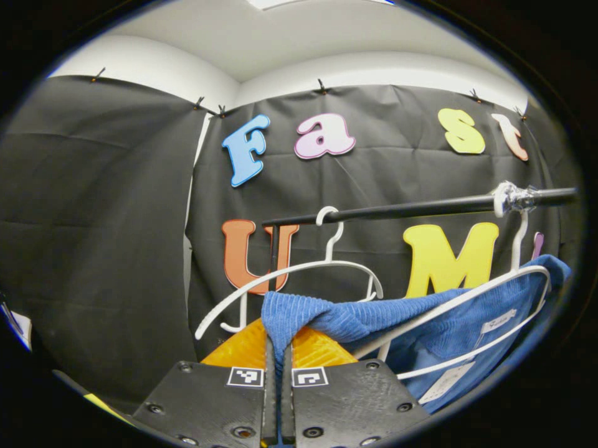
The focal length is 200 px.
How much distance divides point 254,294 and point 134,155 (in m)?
0.694

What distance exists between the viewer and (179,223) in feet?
2.084

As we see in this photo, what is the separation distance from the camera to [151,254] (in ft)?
1.724

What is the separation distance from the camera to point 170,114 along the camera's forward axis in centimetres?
58.8

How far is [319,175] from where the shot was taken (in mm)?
596

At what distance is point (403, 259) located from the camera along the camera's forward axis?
0.453 meters

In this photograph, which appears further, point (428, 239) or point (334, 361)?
point (428, 239)

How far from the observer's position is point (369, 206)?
1.737ft

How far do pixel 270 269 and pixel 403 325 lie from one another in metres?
0.298

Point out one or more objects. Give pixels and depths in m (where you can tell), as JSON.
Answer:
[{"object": "blue ribbed garment", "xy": [443, 330]}, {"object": "black rail", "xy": [412, 210], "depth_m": 0.175}]

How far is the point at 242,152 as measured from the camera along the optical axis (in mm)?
689

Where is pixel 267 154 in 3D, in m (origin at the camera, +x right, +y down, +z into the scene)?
(-0.107, -0.283, 0.660)

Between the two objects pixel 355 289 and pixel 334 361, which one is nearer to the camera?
pixel 334 361

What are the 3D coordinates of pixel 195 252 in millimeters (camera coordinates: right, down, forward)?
(-383, 123, 664)

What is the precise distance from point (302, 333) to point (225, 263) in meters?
0.594

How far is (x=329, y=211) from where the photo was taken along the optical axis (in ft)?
0.878

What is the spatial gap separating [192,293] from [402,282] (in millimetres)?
716
